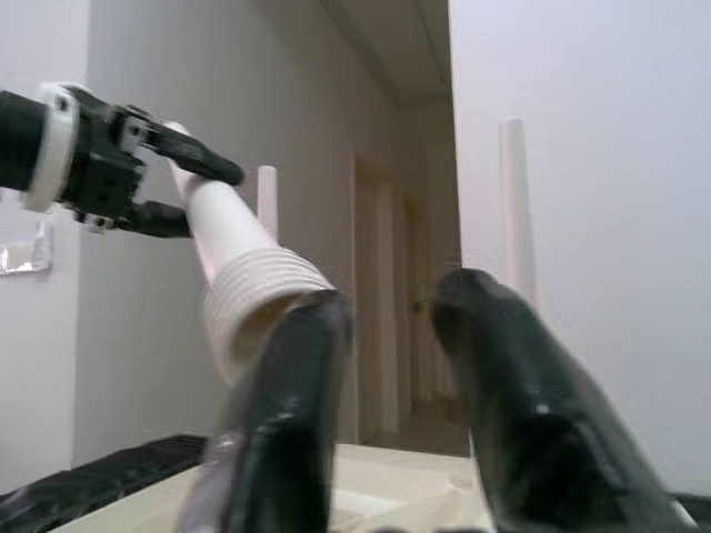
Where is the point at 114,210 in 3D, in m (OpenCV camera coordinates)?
(-0.134, -0.028, 0.252)

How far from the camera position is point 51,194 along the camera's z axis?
0.742ft

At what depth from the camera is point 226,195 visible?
0.849 feet

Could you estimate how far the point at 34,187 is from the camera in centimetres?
22.0

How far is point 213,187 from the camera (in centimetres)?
26.6

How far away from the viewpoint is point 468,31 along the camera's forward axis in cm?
80.2

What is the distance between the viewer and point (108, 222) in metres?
0.26

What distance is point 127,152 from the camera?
0.24 m

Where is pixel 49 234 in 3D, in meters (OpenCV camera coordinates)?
(-0.655, -0.055, 0.964)

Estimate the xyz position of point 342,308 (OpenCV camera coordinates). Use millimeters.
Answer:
(-3, 10, 91)

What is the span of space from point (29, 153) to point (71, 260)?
2.802 ft

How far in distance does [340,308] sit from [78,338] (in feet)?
3.36

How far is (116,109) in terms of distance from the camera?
0.24 metres

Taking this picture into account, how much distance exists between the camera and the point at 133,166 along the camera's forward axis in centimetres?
24.9
